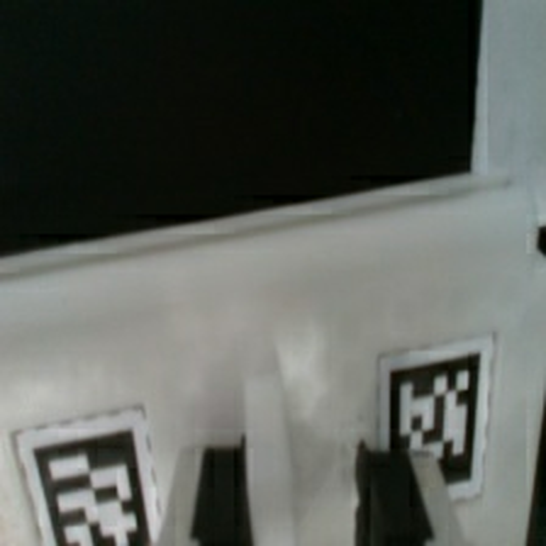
distance pixel column 49, row 225 and pixel column 191, row 205
Measure in inches. Answer in JSON.
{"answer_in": 1.1}
Does pixel column 430, row 84 fall at a range of less than 7 inches from the camera? Answer in JSON.
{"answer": true}
Camera distance of pixel column 191, row 205? Measure in inches. Answer in JSON.
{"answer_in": 3.2}
does pixel column 240, row 171 sit further than 5 inches away from the lens
Answer in JSON.
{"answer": false}
So how far away from us is pixel column 486, row 145 in this picture? Measure in inches. Answer in JSON.
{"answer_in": 3.4}
I want to know how far pixel column 486, row 145 is from pixel column 430, row 84. Measure in inches. Answer in JSON.
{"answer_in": 0.6}
